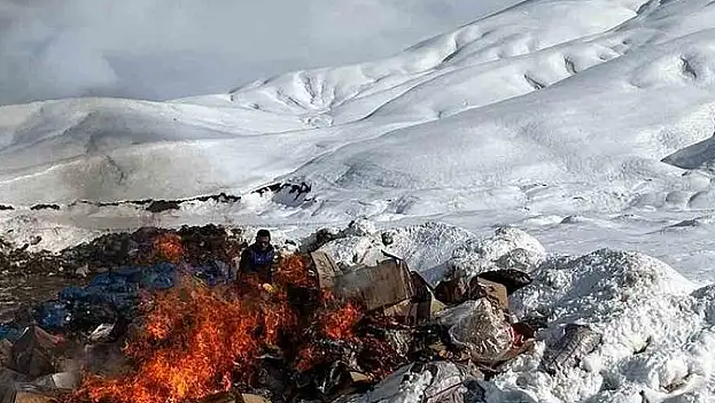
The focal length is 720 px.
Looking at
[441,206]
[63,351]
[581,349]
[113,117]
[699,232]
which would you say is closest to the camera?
[581,349]

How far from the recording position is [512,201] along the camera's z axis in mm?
18710

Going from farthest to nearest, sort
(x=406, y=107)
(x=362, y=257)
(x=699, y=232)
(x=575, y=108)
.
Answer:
(x=406, y=107), (x=575, y=108), (x=699, y=232), (x=362, y=257)

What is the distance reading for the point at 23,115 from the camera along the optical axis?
80.0 m

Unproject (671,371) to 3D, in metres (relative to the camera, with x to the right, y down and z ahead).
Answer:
(2.31, 1.25, 5.04)

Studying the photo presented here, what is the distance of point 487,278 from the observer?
7661 mm

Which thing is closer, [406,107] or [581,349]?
[581,349]

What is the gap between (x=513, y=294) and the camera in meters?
7.37

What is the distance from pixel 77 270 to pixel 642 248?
32.7 ft

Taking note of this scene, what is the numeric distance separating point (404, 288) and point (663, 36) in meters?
66.2

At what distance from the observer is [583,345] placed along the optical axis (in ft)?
17.5

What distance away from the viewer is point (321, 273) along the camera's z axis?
25.1 ft

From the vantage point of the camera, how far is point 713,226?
1139 cm

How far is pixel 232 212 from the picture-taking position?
20964mm

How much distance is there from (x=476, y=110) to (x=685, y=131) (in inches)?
373

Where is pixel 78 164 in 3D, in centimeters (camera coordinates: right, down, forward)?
(-1195, -152, 3205)

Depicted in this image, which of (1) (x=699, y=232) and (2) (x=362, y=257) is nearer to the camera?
(2) (x=362, y=257)

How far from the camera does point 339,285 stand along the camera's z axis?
24.1 ft

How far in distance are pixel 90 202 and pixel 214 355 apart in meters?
18.5

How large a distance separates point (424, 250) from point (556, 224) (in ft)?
14.7

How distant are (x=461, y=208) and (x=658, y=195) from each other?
16.3 feet

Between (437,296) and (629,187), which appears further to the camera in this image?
(629,187)

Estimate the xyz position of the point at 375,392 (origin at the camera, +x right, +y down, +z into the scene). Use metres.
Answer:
(0.14, 1.39, 5.14)
